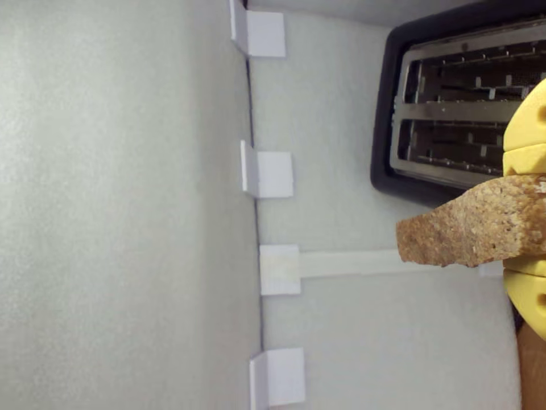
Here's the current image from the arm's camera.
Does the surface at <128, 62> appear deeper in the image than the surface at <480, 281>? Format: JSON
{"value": false}

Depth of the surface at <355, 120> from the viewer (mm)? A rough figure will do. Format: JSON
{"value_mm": 725}

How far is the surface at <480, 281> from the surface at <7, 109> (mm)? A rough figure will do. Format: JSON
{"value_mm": 731}

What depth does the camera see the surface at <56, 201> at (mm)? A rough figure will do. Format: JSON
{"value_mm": 381}

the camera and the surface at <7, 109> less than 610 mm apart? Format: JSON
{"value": true}

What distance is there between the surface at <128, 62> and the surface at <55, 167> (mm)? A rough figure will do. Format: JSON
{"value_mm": 143}

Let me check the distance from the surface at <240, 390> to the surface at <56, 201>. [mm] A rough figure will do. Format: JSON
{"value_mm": 319}

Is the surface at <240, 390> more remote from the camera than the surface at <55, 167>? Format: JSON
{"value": true}

